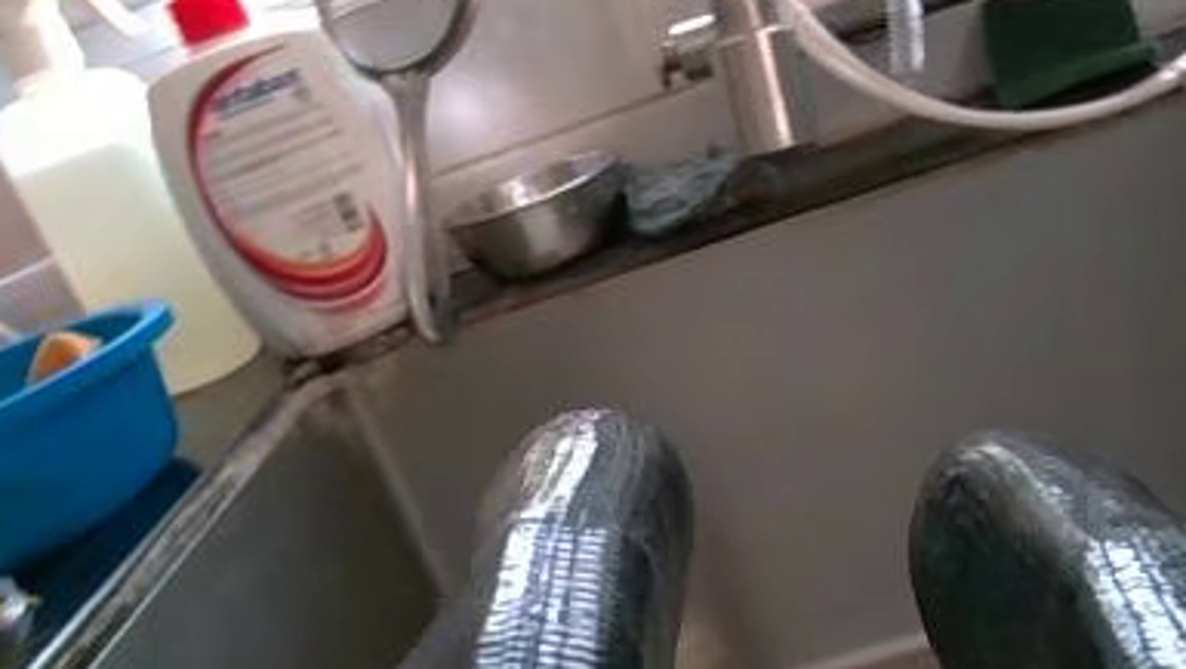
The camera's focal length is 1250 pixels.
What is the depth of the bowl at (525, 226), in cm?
52.0
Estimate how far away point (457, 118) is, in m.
0.539
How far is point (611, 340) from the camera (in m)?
0.525
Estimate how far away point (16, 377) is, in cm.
48.3
